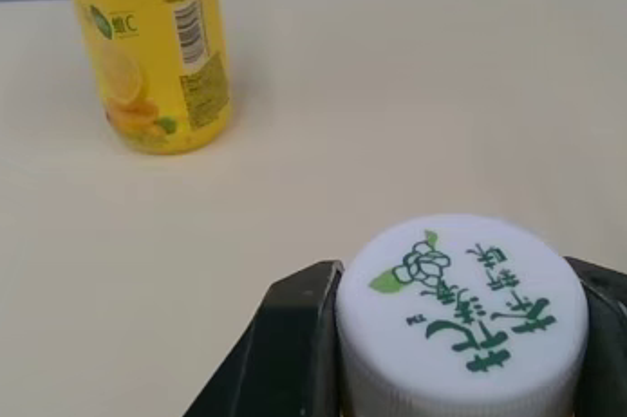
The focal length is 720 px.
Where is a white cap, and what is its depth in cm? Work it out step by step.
Position in the image: (463, 316)
Opposite edges: (342, 350), (582, 350)
Size in the image = 582 - 342 = 240 px
Actual size ≈ 2.7 cm
Depth = focal length · actual size / size in the image = 720 · 2.7 / 240 = 8.1 cm
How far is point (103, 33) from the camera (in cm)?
30.1
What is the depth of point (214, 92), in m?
0.339
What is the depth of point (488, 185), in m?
0.334
